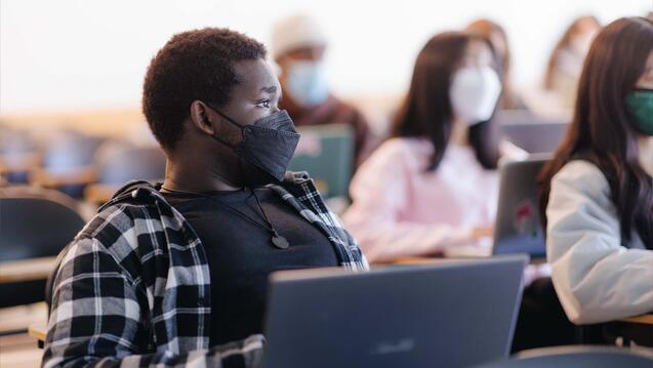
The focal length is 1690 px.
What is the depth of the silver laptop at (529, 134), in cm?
626.2
